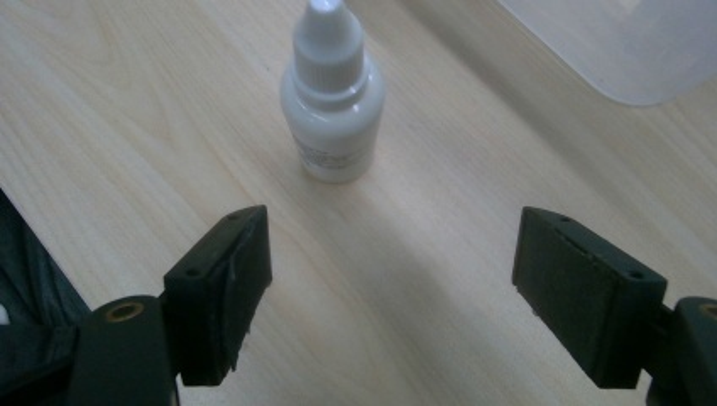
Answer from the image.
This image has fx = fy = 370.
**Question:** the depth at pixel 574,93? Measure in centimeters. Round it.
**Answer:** The depth is 16cm.

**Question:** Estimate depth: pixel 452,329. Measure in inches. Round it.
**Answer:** The camera is 5in from pixel 452,329.

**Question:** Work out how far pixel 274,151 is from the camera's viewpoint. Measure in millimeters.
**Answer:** Maybe 151mm.

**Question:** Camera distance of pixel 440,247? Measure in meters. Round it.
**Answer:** It's roughly 0.15m from the lens.

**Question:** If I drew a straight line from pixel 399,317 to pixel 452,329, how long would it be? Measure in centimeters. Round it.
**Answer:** roughly 2cm

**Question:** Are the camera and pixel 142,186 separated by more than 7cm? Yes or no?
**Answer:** Yes

